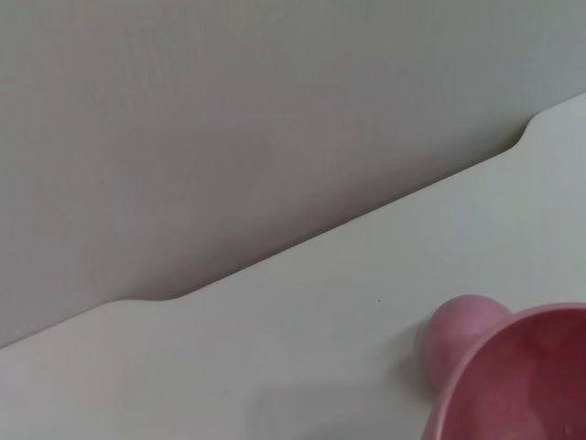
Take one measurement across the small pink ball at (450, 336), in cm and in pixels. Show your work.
Actual size ≈ 5.7 cm
Endpoints: (423, 365), (488, 298)
Apparent size = √((488 − 423)² + (365 − 298)²) = 93 px
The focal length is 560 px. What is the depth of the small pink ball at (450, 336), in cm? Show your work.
Distance = focal length × actual size ÷ apparent size = 560 × 5.7 ÷ 93 = 34.3 cm
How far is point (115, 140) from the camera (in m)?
0.33
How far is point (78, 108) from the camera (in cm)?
30.2
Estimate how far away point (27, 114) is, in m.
0.29
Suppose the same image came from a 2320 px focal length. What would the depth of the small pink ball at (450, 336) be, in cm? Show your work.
Distance = focal length × actual size ÷ apparent size = 2320 × 5.7 ÷ 93 = 142.2 cm
